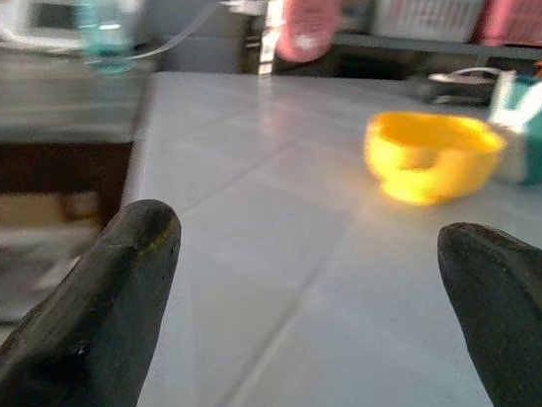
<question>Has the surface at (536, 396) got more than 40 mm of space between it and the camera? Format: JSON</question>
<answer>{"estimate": true}</answer>
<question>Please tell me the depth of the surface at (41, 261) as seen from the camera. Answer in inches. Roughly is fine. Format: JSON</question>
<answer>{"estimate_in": 36}</answer>
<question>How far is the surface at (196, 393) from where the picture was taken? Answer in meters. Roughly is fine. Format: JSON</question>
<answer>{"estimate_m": 0.16}</answer>
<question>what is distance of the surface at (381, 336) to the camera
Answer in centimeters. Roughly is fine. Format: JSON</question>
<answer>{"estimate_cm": 19}</answer>
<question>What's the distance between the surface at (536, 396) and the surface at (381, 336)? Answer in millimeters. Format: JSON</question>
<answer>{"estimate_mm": 132}</answer>
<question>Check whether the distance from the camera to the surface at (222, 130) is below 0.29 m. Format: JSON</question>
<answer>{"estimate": false}</answer>
